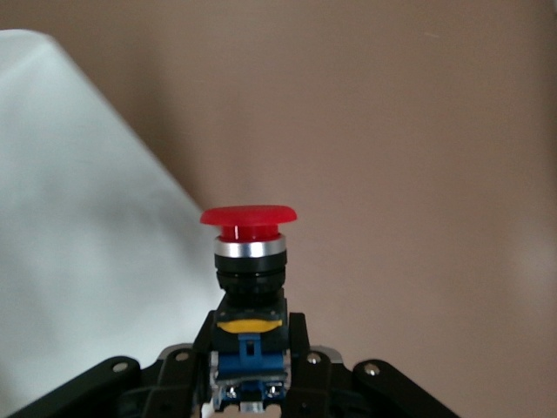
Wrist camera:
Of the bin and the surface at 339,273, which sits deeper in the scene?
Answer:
not in frame
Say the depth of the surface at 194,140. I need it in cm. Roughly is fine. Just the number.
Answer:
40
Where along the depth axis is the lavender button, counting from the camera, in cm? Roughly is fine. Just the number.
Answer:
no lavender button visible
